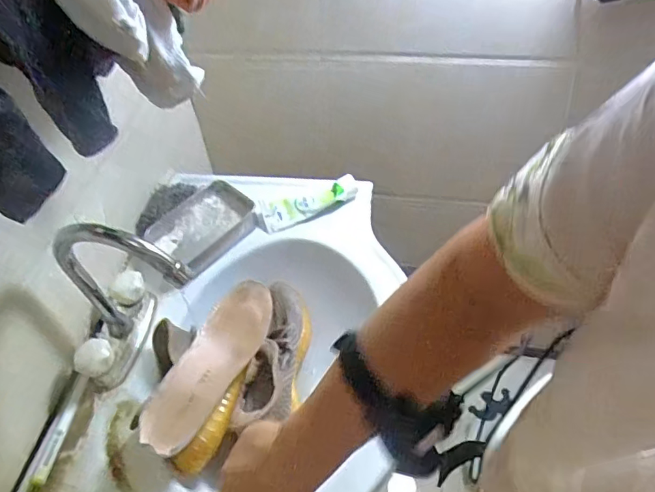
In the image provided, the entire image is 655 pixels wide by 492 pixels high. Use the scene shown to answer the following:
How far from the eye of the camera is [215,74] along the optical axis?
2.694 ft

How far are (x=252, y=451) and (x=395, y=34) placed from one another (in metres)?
0.653

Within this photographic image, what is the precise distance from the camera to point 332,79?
80.5 centimetres

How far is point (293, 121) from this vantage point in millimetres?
881

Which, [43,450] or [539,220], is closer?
[539,220]

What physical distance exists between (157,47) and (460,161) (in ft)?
1.938

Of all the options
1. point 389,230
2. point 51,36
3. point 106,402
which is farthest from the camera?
point 389,230

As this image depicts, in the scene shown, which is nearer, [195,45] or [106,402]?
[106,402]

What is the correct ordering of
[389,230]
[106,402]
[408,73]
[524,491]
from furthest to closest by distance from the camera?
[389,230]
[408,73]
[106,402]
[524,491]

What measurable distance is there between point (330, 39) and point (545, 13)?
0.332 metres

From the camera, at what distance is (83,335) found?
648 mm

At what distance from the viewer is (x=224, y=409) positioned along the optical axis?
557mm

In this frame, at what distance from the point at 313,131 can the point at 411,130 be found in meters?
0.172

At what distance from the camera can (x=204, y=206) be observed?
763mm

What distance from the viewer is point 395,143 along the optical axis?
0.897 m

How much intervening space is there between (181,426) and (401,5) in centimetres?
62.8

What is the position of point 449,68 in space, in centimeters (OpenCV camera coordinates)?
(18.3, -26.7, 75.9)

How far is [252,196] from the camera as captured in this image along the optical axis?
817mm

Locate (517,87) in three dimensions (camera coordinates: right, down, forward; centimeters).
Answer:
(28.6, -23.9, 76.1)

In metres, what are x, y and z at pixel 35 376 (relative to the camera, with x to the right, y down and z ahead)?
(-0.331, 0.147, 0.572)

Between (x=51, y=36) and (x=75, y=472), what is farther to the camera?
(x=75, y=472)

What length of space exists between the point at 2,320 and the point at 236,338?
244mm

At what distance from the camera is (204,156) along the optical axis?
95.6cm
